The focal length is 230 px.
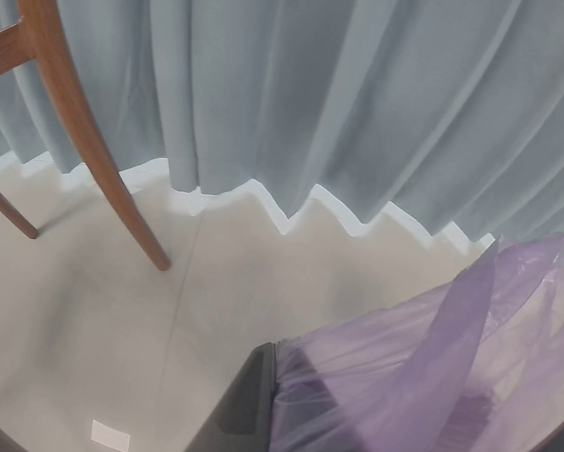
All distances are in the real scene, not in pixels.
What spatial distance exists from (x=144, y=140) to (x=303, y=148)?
336mm

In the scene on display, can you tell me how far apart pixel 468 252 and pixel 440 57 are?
1.940 ft

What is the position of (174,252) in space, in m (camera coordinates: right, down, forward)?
(-0.208, 0.051, 0.406)

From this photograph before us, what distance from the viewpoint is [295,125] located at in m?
0.35

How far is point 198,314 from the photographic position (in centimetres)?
35.4

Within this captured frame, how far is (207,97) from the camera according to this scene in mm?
290

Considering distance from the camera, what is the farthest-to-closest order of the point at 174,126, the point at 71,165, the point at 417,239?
the point at 417,239 → the point at 71,165 → the point at 174,126

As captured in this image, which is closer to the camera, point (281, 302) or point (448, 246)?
point (281, 302)

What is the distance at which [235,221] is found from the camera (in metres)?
0.48

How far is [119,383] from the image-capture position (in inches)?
10.10

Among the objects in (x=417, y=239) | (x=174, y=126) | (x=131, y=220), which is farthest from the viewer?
(x=417, y=239)

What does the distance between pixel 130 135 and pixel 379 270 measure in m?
0.61

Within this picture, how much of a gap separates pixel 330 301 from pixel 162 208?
403mm

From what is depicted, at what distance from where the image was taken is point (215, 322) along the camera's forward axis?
354mm

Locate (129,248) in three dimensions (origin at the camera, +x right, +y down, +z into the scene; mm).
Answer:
(-300, 44, 386)

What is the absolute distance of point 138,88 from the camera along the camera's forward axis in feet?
1.05

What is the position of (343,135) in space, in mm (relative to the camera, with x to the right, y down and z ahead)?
(127, -184, 434)

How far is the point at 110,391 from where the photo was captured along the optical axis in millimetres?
244

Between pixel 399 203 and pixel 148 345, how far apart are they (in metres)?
0.65

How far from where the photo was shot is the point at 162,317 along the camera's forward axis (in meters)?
0.34

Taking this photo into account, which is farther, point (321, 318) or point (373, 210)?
point (373, 210)

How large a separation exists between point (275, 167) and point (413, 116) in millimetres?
270

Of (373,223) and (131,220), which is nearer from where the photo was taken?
(131,220)
